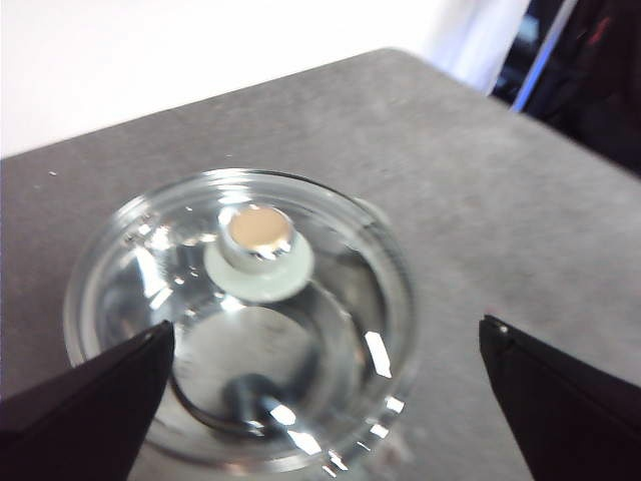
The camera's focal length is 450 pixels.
Prompt: How far away does the pale green knob at pixel 258,237 sit from the point where this was shot? Roughly is fine.
Response: 0.29 m.

Prompt: How far away does the spot at 504,31 sit from the point where this was shot? Roughly is fine.
Response: 1.40 m.

Prompt: How far away does the spot at 162,436 sit from the point where this was shot? Roughly is fine.
Response: 0.26 m.

Prompt: How far away does the spot at 447,35 sit from the point where this was shot? Roughly is fine.
Response: 1.18 m.

Prompt: How far away does the spot at 312,448 sit from the point where this was shot? Roughly is fine.
Response: 0.27 m.

Prompt: How far away does the spot at 580,94 sit from the point where this was shot? Roughly is fine.
Response: 1.41 m.

Prompt: What is the depth value of the spot at 503,302? Roughly is fine.
Response: 0.54 m.

